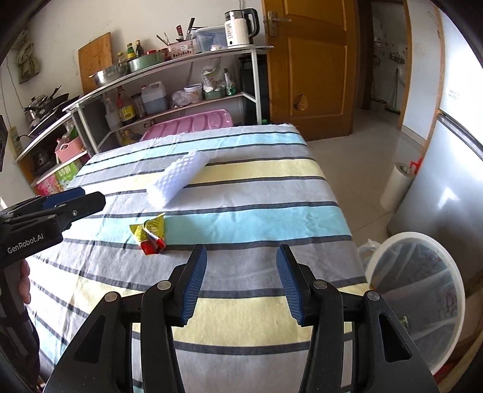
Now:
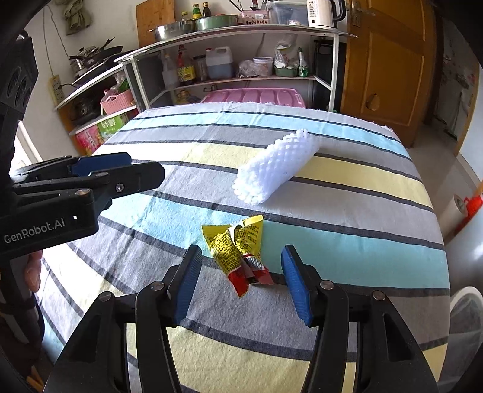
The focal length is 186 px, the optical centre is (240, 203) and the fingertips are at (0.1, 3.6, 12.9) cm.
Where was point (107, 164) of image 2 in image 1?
[66, 198]
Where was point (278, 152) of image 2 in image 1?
[172, 171]
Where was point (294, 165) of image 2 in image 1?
[186, 177]
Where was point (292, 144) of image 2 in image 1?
[183, 162]
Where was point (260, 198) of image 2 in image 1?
[163, 203]
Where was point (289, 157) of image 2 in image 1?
[180, 172]
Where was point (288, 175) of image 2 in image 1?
[182, 184]
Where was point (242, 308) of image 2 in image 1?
[155, 268]
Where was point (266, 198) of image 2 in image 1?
[167, 202]
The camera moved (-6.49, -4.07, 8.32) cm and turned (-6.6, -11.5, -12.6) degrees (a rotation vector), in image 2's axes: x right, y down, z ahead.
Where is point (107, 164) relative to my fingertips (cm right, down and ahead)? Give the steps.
In image 1: (66, 198)
Lens distortion: too large to triangulate
Depth ≈ 13.1 cm
Right of the camera ≈ -11.7 cm
Down from the camera ≈ -3.4 cm
From the fingertips = (right, down, depth) - fingertips = (-11.7, -3.4, 13.1) - (0.1, 3.6, 12.9) = (-11.8, -7.0, 0.2) cm
Would the fingertips close on that exact spot? no
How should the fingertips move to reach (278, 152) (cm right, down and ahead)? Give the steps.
In image 1: (172, 171)
Lens distortion: too large to triangulate
Depth ≈ 16.5 cm
Right of the camera ≈ 3.5 cm
Down from the camera ≈ -4.7 cm
From the fingertips = (right, down, depth) - fingertips = (3.5, -4.7, 16.5) - (0.1, 3.6, 12.9) = (3.4, -8.3, 3.6) cm
Would the fingertips close on that exact spot? no
